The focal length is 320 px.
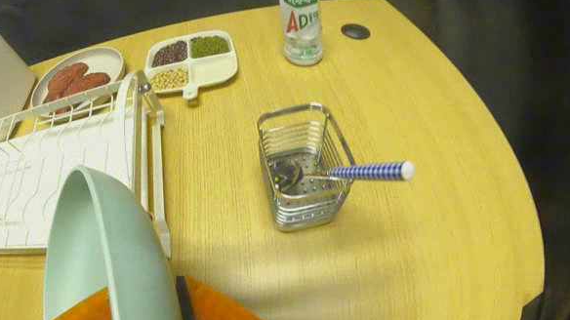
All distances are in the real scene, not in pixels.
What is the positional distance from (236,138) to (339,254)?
0.212 meters

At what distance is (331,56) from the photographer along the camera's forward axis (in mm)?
510

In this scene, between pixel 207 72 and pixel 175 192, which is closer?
pixel 175 192

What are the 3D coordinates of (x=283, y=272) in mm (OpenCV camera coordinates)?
(6, 129, 311)

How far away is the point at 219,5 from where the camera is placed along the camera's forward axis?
668 mm

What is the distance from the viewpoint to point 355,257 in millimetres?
316

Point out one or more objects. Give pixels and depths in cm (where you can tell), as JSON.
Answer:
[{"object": "bare wooden table", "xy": [404, 280], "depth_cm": 29.6}, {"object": "divided tray", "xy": [191, 61], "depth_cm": 48.7}, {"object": "spoon", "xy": [355, 172]}, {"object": "wire basket", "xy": [302, 168]}, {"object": "bottle", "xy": [301, 11], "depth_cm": 40.1}, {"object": "white dish rack", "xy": [33, 178], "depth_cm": 35.4}]

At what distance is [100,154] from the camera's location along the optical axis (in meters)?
0.379

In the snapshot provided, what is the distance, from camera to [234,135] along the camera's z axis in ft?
1.369

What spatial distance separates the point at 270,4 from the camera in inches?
27.76

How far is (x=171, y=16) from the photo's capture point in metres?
0.651

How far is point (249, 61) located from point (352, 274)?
0.396 metres

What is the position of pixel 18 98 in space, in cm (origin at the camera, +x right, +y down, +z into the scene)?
(-48.0, -13.9, 42.9)

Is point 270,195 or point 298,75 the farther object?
point 298,75

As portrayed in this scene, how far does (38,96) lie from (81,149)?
0.691ft

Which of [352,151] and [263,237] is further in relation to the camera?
[352,151]

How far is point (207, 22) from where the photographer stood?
0.601 m

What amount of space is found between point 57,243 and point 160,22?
2.190 ft
